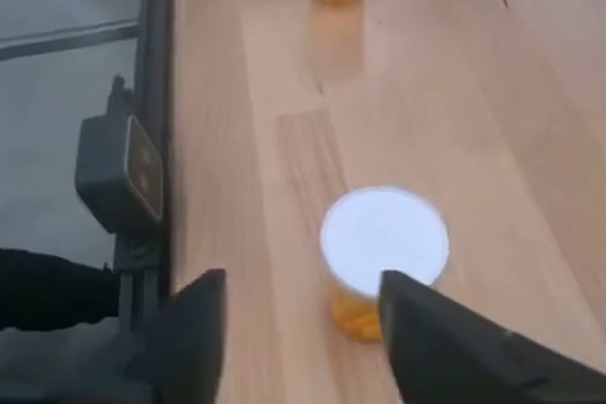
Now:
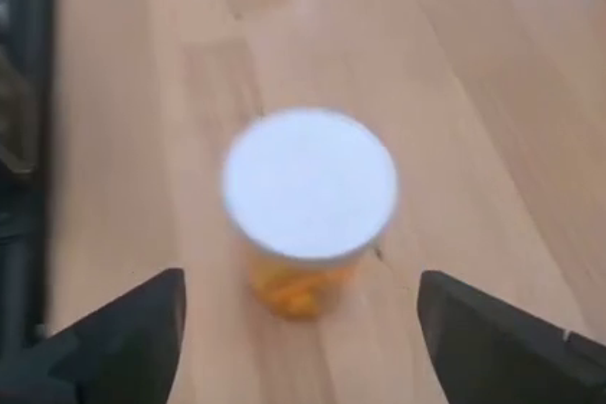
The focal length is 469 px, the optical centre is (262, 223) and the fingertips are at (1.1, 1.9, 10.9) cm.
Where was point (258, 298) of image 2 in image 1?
[336, 325]
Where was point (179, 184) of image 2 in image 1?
[273, 232]
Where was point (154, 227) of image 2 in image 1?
[254, 266]
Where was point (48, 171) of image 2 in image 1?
[170, 217]
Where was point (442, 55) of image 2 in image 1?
[494, 127]
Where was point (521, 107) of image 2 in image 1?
[564, 173]
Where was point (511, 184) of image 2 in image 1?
[552, 239]
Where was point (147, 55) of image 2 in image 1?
[246, 123]
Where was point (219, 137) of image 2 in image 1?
[306, 193]
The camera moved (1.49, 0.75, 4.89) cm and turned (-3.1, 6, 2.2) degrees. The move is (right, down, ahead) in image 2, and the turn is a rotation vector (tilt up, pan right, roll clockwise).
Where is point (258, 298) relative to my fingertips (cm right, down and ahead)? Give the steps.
Match in image 1: (336, 325)
Lens distortion: small
With the camera's turn undone = (336, 325) rotated by (3.1, -6, -2.2) degrees = (289, 296)
Disparity in x = 289 - 258 = 31 px
Pixels from centre = 289 - 262 = 27 px
Depth = (focal length * move right - pixels from centre * move ahead) / disparity = (469 * 1.49 - 27 * 4.89) / 31 = (698.81 - 132.03) / 31 = 566.78 / 31 = 18.3 cm
Right of the camera = (x - centre x) * depth / focal length = (258 - 262) * 18.3 / 469 = -0.2 cm
Down from the camera = (y - centre y) * depth / focal length = (298 - 223) * 18.3 / 469 = 2.9 cm
Offset = (right, down, depth) - fingertips = (-0.2, 2.9, 18.3) - (1.1, 1.9, 10.9) = (-1.3, 1.0, 7.4) cm
Between the fingers? no
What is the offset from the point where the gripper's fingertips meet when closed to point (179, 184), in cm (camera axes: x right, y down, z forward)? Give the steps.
Match in image 1: (273, 232)
Lens distortion: small
With the camera's turn undone = (273, 232) rotated by (3.1, -6, -2.2) degrees = (224, 207)
Disparity in x = 224 - 179 = 45 px
Pixels from centre = 224 - 262 = -38 px
Depth = (focal length * move right - pixels from centre * move ahead) / disparity = (469 * 1.49 - (-38) * 4.89) / 45 = (698.81 - (-185.82)) / 45 = 884.63 / 45 = 19.7 cm
Right of the camera = (x - centre x) * depth / focal length = (179 - 262) * 19.7 / 469 = -3.5 cm
Down from the camera = (y - centre y) * depth / focal length = (184 - 223) * 19.7 / 469 = -1.6 cm
Offset = (right, down, depth) - fingertips = (-3.5, -1.6, 19.7) - (1.1, 1.9, 10.9) = (-4.6, -3.5, 8.8) cm
Between the fingers? no
